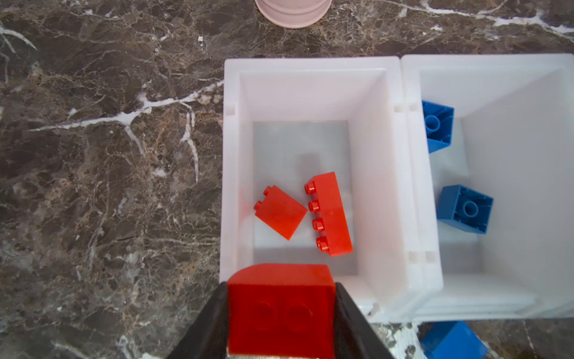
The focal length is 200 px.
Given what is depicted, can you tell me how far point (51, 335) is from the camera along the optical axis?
186 mm

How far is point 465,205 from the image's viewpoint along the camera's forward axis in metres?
0.183

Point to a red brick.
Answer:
[279,313]

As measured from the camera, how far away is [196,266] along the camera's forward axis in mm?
195

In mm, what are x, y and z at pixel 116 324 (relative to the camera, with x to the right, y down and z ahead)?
(-152, 127, 188)

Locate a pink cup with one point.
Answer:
(293, 12)

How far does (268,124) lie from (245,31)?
10.8 centimetres

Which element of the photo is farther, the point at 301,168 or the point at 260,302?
the point at 301,168

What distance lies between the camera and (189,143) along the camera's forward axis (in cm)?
21.1

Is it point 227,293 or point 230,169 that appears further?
point 230,169

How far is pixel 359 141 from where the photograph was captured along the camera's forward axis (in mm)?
183

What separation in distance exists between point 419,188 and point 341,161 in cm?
8.7

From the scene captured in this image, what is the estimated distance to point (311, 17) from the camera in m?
0.222

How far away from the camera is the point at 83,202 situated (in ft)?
0.665

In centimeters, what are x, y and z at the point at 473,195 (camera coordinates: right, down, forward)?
(17.7, 1.4, 18.4)

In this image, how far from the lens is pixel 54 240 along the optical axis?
19.7 centimetres

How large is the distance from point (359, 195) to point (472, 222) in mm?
103

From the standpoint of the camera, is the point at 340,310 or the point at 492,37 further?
the point at 492,37

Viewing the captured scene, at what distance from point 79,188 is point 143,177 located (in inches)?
2.53
